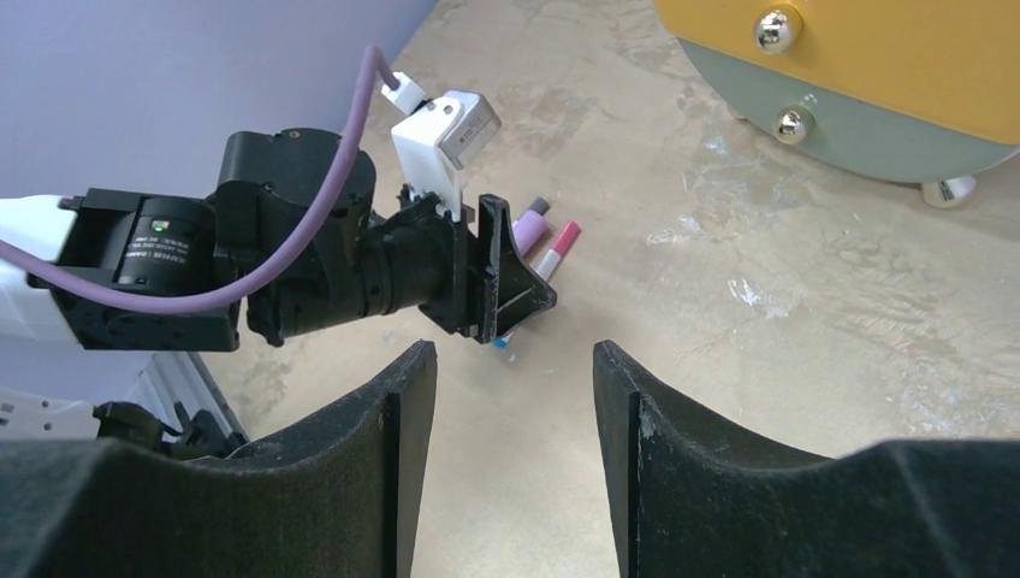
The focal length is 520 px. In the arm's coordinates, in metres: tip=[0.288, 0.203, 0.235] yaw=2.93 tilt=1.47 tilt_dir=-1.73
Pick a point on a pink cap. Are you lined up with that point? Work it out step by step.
Pink cap: at (568, 235)
Going straight down, the gripper lands at: (703, 490)
Offset right in the image ≈ -0.069 m
Offset up in the image ≈ 0.212 m
Image right, in the arm's axes = (cos(yaw), sin(yaw)) = (cos(2.93), sin(2.93)) = (-0.978, 0.210)
Image up, in the arm's axes = (-sin(yaw), cos(yaw)) = (-0.210, -0.978)
Move = offset right × image right + offset up × image up = -0.069 × (-0.978, 0.210) + 0.212 × (-0.210, -0.978) = (0.023, -0.222) m
Target = tip + move = (0.288, 0.203) + (0.023, -0.222) = (0.311, -0.019) m
Length of the move = √(0.023² + (-0.222)²) = 0.223 m
Lined up (within 0.02 m)? 0.223 ≥ 0.02, so no
